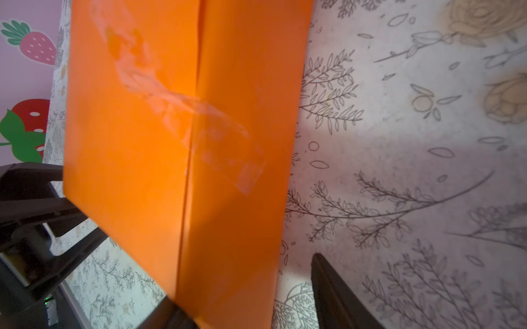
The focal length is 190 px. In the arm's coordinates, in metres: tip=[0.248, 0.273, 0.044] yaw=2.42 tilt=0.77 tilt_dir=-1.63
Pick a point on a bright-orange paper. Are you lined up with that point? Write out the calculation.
Bright-orange paper: at (185, 73)
Going straight down, the gripper lands at: (258, 265)
Offset right in the image ≈ 0.003 m
Offset up in the image ≈ 0.072 m
Image right, in the arm's axes = (cos(yaw), sin(yaw)) = (cos(2.42), sin(2.42)) = (-0.751, 0.661)
Image up, in the arm's axes = (-sin(yaw), cos(yaw)) = (-0.661, -0.751)
Move = offset right × image right + offset up × image up = 0.003 × (-0.751, 0.661) + 0.072 × (-0.661, -0.751) = (-0.050, -0.052) m
Target = tip + move = (0.248, 0.273) + (-0.050, -0.052) = (0.198, 0.221) m
Length of the move = √((-0.050)² + (-0.052)²) = 0.072 m
Lined up (within 0.02 m)? 0.072 ≥ 0.02, so no
